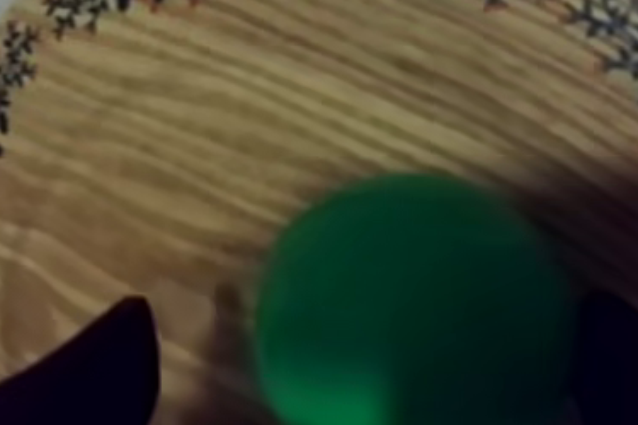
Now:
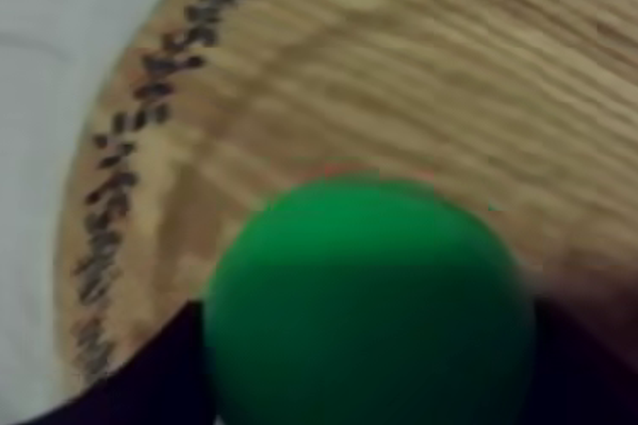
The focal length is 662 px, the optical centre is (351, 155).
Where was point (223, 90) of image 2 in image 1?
[25, 178]
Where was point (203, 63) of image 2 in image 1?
[2, 152]
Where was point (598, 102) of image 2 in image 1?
[406, 158]
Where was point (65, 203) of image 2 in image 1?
out of view
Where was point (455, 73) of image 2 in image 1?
[240, 139]
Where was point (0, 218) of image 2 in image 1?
out of view
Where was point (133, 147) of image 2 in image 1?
out of view
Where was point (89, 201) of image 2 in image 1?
out of view
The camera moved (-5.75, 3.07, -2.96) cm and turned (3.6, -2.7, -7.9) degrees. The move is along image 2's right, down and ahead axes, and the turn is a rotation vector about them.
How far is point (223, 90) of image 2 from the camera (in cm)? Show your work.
In image 1: (25, 178)
Lens distortion: too large to triangulate
Estimated depth ≈ 24.7 cm
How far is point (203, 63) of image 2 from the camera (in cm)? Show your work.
In image 1: (2, 152)
Lens distortion: too large to triangulate
Estimated depth ≈ 24.9 cm
